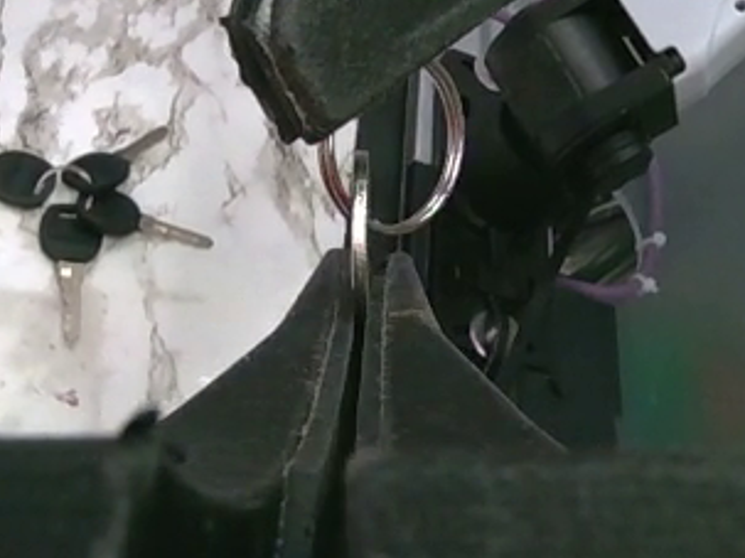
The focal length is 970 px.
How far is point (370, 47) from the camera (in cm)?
10.3
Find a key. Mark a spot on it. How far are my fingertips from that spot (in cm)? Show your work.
Where the fingertips would meet: at (368, 278), depth ≈ 14.9 cm
Key: at (67, 242), depth ≈ 41.3 cm
Forward = object depth - fingertip depth = 41.3 - 14.9 = 26.4 cm
Right of the fingertips ≈ -14.1 cm
Down from the fingertips ≈ 1.8 cm
Total distance = sqrt(forward^2 + right^2 + down^2) = sqrt(26.4^2 + (-14.1)^2 + 1.8^2) = 30.0 cm
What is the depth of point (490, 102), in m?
0.569
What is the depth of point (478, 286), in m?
0.494
